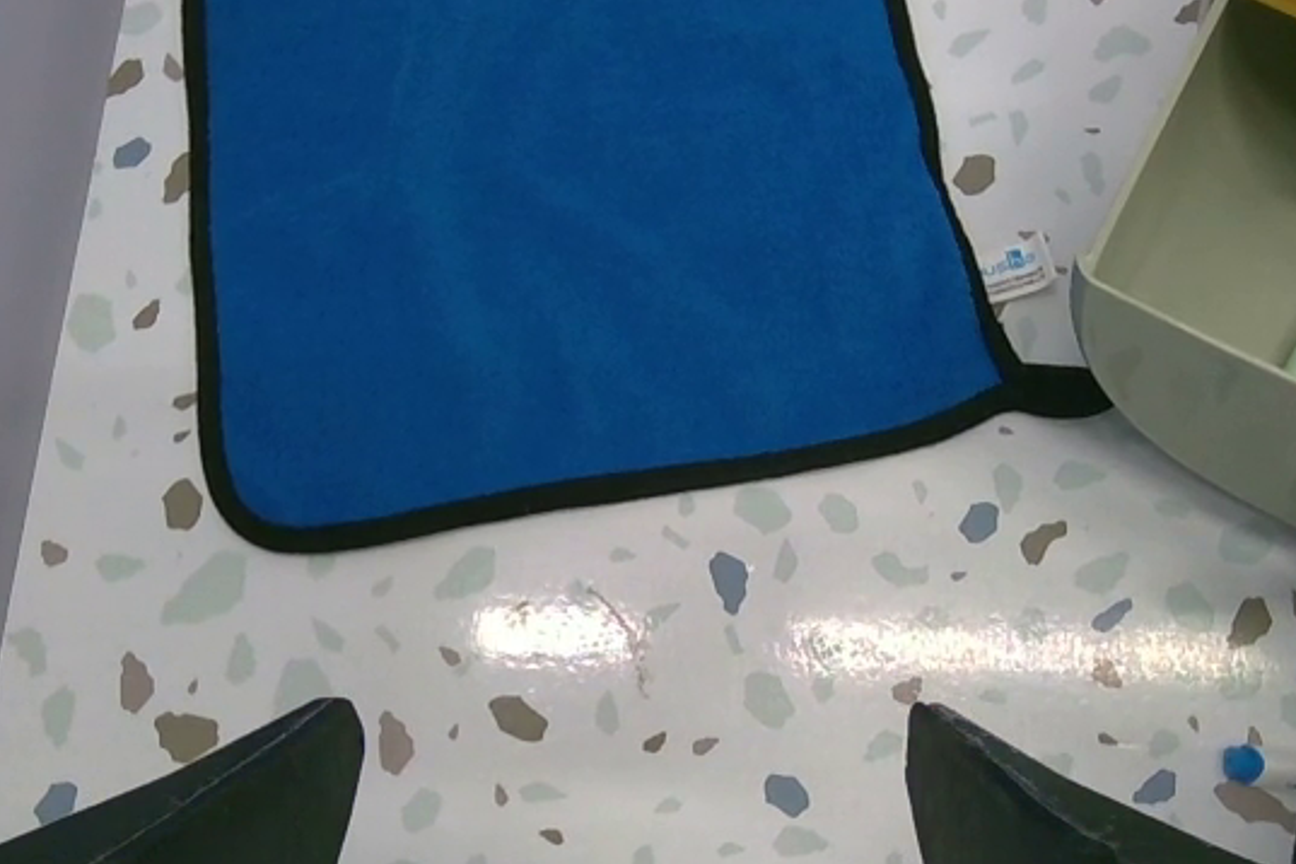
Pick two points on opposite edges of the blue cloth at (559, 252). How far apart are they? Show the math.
Physical span ≈ 28.8 cm
Edges: (194, 266), (966, 238)
Apparent span = sqrt((966 - 194)^2 + (266 - 238)^2) = 773 px
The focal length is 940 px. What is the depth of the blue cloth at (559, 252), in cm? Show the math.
Distance from the camera = focal length * physical span / apparent span = 940 * 28.8 / 773 = 35.0 cm
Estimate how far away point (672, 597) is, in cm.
32.4
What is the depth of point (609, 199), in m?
0.349
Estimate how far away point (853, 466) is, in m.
0.331
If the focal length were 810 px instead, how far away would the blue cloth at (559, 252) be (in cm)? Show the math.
Distance from the camera = focal length * physical span / apparent span = 810 * 28.8 / 773 = 30.2 cm
